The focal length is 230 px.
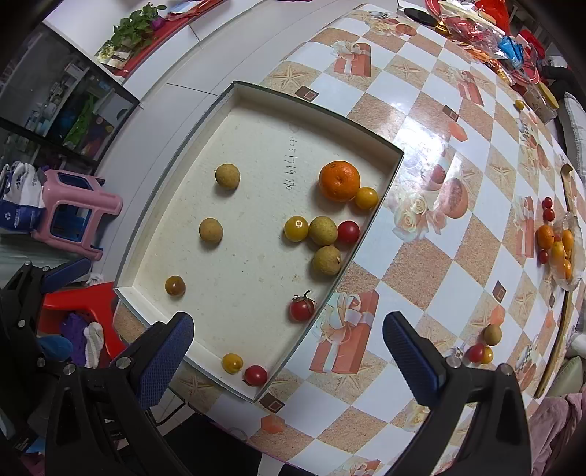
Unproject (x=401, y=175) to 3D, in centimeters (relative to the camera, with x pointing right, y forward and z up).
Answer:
(12.5, 21.6, 8.2)

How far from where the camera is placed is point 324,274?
0.22 m

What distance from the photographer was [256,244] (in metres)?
0.23

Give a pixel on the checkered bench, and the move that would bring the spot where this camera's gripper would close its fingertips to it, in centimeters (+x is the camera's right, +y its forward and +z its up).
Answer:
(457, 264), offset (18.8, 7.0, 2.1)

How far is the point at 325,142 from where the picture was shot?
0.732 feet

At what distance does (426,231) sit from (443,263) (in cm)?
4.1

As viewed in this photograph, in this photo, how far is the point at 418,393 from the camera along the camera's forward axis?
65mm

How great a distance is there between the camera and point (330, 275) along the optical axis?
0.20 meters

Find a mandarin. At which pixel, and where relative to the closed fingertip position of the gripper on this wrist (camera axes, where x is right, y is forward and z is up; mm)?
(339, 181), offset (45, 59, 97)

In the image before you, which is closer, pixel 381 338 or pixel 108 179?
pixel 381 338

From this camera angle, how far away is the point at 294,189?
0.734 feet

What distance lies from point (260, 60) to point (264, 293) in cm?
125.8

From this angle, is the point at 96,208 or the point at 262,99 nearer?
the point at 262,99

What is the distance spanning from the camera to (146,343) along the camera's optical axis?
0.07 meters

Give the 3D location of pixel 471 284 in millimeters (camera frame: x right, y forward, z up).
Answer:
(213, 194, -40)

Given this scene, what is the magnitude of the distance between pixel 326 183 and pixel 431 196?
0.415ft

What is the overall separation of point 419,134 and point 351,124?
0.333 feet

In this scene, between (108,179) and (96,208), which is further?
(108,179)

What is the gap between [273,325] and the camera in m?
0.22
